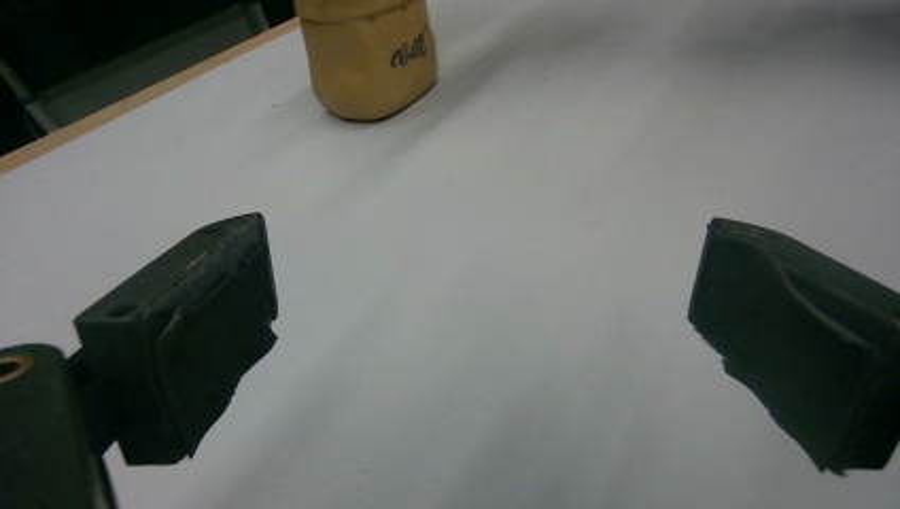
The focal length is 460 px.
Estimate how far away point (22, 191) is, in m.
0.293
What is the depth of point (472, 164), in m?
0.241
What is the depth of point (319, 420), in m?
0.149
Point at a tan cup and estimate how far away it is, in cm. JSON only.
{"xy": [366, 37], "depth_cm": 25.3}
